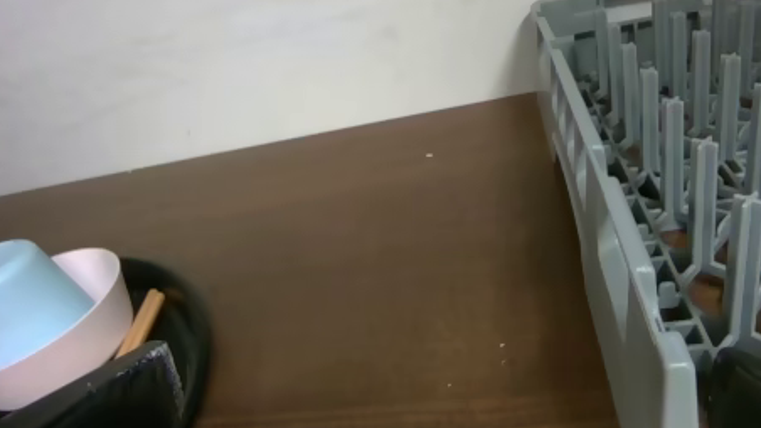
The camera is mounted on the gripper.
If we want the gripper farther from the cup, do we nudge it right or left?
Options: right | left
right
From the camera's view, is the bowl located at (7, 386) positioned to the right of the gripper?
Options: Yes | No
No
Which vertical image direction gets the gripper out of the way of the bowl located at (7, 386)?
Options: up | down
up
